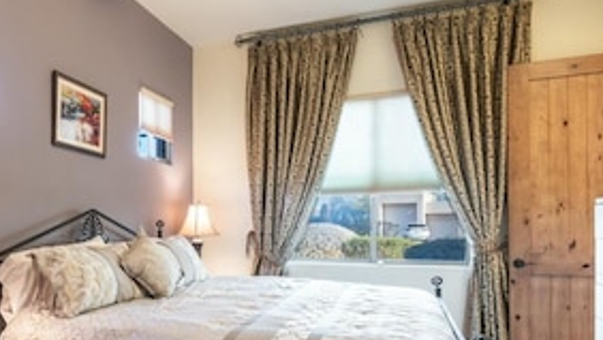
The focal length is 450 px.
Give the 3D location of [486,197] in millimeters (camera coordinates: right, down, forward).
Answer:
(1376, 278, 4052)

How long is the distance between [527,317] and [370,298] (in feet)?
6.01

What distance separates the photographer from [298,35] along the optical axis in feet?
15.0

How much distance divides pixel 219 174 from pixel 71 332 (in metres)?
2.99

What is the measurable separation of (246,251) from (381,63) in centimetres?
212

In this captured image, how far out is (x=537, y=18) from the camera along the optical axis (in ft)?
14.1

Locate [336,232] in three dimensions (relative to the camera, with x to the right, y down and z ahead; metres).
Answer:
(0.26, 0.64, 4.53)

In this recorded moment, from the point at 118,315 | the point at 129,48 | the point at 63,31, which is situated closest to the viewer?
the point at 118,315

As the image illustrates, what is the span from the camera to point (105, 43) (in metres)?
3.28

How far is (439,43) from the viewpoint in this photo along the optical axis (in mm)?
4279

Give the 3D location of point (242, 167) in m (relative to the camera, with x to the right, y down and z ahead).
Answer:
(-0.67, 0.01, 4.62)

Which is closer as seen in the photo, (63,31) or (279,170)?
(63,31)

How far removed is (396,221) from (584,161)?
1388 mm

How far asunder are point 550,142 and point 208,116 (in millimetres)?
2911

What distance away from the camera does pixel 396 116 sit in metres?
4.48

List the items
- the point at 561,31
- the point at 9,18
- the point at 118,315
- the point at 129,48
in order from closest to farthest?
the point at 118,315, the point at 9,18, the point at 129,48, the point at 561,31

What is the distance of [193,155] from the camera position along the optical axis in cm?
468

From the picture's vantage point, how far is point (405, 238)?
14.4ft

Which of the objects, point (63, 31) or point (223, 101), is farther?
point (223, 101)

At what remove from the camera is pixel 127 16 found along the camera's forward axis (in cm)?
360

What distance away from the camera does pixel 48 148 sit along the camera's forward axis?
2574 mm

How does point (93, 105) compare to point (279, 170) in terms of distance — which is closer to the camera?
point (93, 105)

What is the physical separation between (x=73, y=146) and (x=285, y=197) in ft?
6.93
